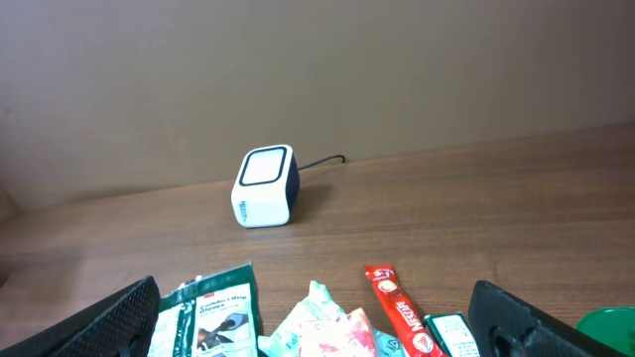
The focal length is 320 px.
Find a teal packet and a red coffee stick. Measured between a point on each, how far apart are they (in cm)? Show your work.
Teal packet: pixel (208, 322), depth ≈ 32.3 cm
Red coffee stick: pixel (384, 287), depth ≈ 30.3 cm
Difference in the image plane ≈ 17.8 cm
Depth difference = 32.3 − 30.3 = 2.0 cm
Straight-line distance = √(difference in the image plane² + depth difference²) = √(17.8² + 2.0²) = 17.9 cm
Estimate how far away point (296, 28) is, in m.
0.540
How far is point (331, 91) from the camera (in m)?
0.581
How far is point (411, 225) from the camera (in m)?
0.411
